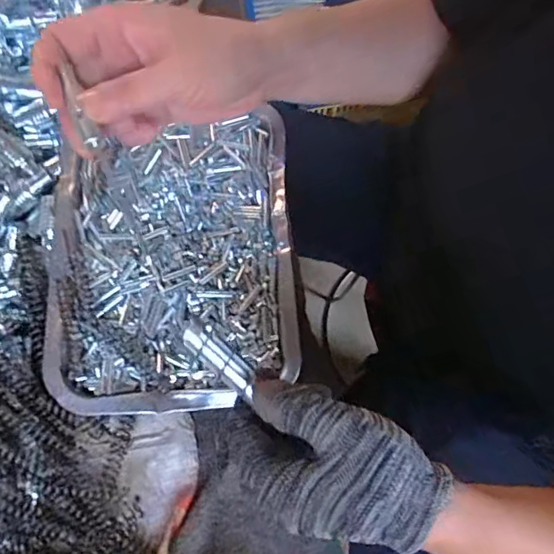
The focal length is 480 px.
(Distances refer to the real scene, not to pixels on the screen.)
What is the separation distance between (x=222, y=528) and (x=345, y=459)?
0.164 metres

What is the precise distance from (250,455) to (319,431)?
1.74 inches

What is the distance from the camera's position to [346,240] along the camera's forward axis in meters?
0.665

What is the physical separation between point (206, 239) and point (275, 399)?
0.186m

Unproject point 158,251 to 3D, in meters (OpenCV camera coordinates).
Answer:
(-0.094, -0.020, 0.382)

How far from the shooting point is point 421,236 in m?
0.656

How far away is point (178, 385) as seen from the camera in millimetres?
352

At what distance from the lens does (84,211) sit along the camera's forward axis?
0.384 meters

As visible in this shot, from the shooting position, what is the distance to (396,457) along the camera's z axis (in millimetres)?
239

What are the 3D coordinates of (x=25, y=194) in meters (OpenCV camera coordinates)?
(-0.200, -0.065, 0.380)

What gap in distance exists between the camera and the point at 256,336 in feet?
1.203

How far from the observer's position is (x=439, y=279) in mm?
650

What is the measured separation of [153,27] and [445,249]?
49.4cm

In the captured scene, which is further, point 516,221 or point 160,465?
point 516,221

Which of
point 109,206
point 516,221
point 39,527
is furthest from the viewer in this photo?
point 516,221

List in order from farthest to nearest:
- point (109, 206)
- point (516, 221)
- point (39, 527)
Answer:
point (516, 221) → point (109, 206) → point (39, 527)

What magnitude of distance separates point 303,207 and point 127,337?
1.180 ft

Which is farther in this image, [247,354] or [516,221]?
[516,221]

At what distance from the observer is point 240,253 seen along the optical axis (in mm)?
383

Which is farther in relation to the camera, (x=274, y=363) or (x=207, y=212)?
(x=207, y=212)

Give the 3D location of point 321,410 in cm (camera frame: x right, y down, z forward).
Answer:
(2.2, 6.7, 24.0)

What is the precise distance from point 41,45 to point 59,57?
11 mm

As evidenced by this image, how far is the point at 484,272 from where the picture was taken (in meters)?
0.634
